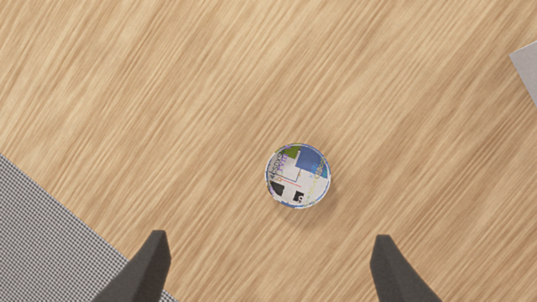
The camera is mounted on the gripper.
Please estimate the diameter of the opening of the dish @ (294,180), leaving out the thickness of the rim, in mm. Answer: approximately 57 millimeters
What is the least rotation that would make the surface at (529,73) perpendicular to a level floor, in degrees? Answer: approximately 0°
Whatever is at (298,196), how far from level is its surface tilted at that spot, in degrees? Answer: approximately 0°
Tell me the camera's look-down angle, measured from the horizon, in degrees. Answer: approximately 82°
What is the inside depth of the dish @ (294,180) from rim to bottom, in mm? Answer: approximately 10 millimeters
